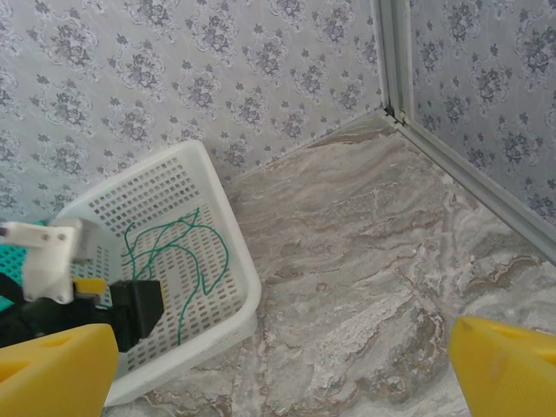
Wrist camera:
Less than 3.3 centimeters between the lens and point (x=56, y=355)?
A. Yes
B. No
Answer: B.
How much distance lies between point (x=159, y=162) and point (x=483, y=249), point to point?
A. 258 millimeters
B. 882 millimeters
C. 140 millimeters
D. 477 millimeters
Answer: D.
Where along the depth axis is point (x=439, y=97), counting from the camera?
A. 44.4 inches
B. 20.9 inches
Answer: B.
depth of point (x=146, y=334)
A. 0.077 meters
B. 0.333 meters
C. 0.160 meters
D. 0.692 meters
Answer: B.
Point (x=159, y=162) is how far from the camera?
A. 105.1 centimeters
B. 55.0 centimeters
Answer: B.
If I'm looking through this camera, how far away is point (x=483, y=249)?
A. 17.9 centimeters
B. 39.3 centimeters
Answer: B.
